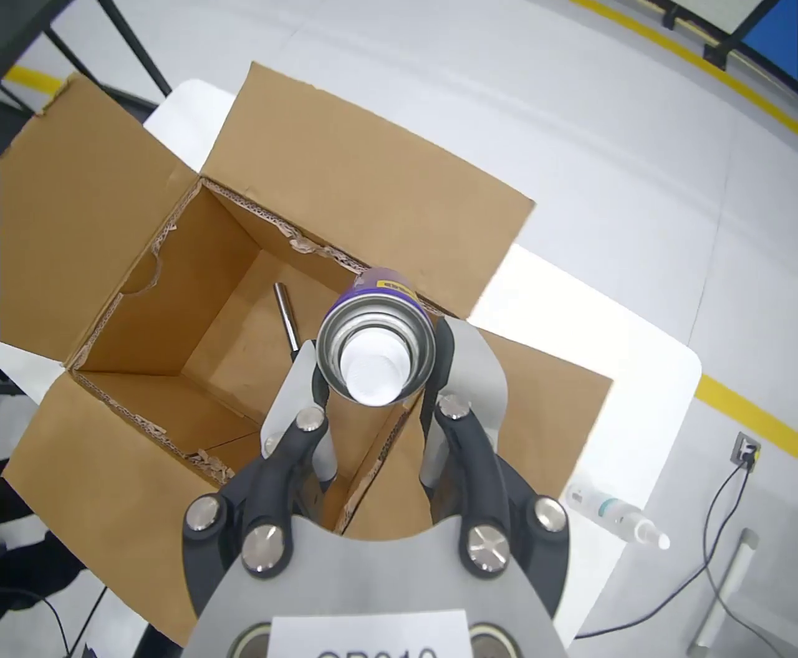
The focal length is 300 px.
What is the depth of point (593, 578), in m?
0.376
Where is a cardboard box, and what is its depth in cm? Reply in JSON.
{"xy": [139, 270], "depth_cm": 29.5}
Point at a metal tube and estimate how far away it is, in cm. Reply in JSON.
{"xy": [283, 305], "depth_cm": 41.9}
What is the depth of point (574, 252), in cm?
109.0
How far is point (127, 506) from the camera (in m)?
0.238
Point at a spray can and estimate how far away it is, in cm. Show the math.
Pixel: (375, 343)
Endpoints: (334, 303), (425, 382)
Apparent size = sqrt((425 - 334)^2 + (382 - 303)^2) = 121 px
True size: about 3.9 cm
Depth = focal length * true size / apparent size = 300 * 3.9 / 121 = 9.7 cm
